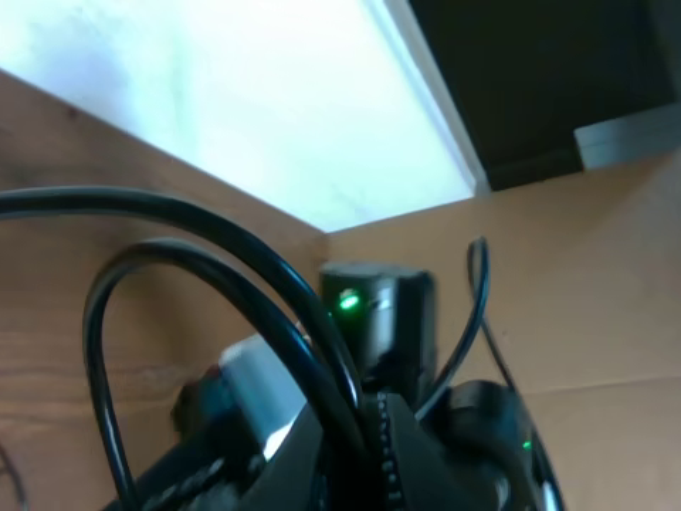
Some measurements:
Input: distance camera pixel (x=71, y=288)
Output: Roughly 49.3 cm
Input: distance camera pixel (x=565, y=64)
Output: Roughly 73.2 cm
Input: distance camera pixel (x=170, y=304)
Output: Roughly 61.4 cm
Input: distance camera pixel (x=170, y=361)
Output: Roughly 59.4 cm
Input: distance camera pixel (x=420, y=257)
Output: Roughly 101.1 cm
Input: distance camera pixel (x=40, y=158)
Output: Roughly 49.2 cm
